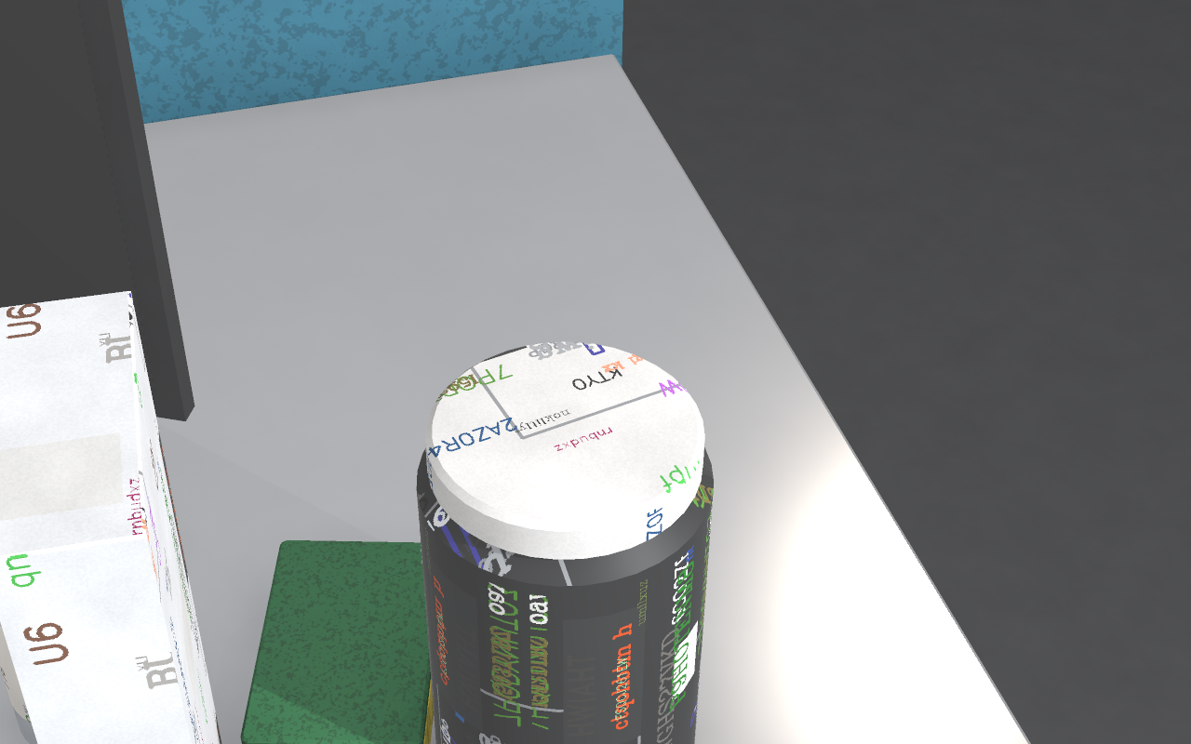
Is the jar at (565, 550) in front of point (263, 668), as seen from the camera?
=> yes
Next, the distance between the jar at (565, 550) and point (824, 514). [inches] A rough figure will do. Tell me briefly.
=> ~9 in
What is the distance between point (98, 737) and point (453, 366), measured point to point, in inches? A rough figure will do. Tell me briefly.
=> It's about 13 in.
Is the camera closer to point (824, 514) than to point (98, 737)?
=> no
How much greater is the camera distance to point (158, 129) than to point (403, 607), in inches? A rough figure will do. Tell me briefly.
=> About 11 in further away.
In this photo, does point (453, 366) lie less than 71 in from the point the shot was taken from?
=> yes
